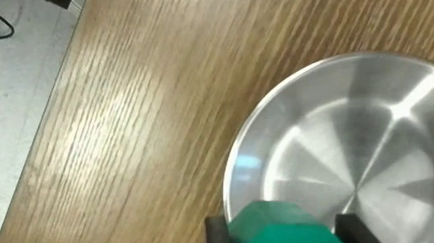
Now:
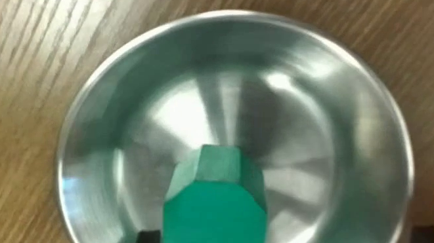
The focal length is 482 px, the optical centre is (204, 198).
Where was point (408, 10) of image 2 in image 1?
out of view
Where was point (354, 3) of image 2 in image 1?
[426, 42]
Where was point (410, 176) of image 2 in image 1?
out of view
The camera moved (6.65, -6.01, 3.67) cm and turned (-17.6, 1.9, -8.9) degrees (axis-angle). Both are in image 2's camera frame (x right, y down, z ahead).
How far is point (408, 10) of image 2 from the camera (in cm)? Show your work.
In image 1: out of view, so can't triangulate
Depth ≈ 18.1 cm
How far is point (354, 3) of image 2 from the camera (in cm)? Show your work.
In image 1: (426, 42)
Lens distortion: small
With the camera's turn undone = (426, 42) rotated by (17.6, -1.9, 8.9) degrees = (476, -97)
Disparity in x = 476 − 354 = 122 px
Pixels from centre = 476 − 204 = 272 px
Depth = (focal length × move right − pixels from centre × move ahead) / disparity = (482 × 6.65 − 272 × 3.67) / 122 = (3205.3 − 998.24) / 122 = 2207.06 / 122 = 18.1 cm
